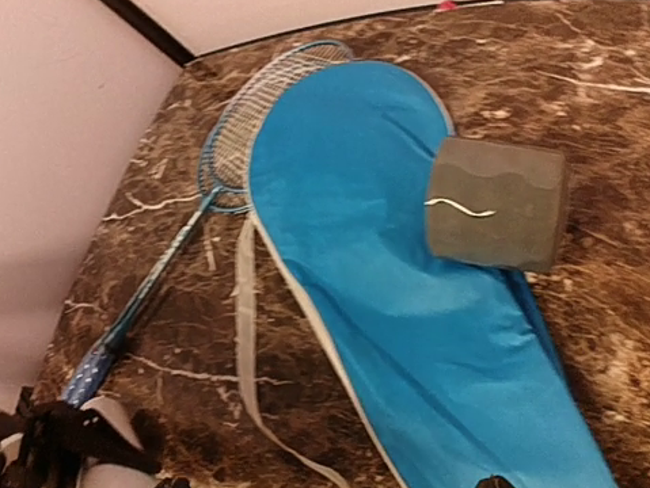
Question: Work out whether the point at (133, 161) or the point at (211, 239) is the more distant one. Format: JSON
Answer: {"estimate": "point at (133, 161)"}

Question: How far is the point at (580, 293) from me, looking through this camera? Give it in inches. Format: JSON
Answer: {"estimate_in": 11.7}

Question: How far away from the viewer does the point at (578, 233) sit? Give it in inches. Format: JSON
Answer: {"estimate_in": 12.4}

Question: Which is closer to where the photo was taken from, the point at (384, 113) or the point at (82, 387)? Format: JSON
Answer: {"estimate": "point at (384, 113)"}

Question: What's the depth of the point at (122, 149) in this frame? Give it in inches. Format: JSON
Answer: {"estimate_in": 32.6}

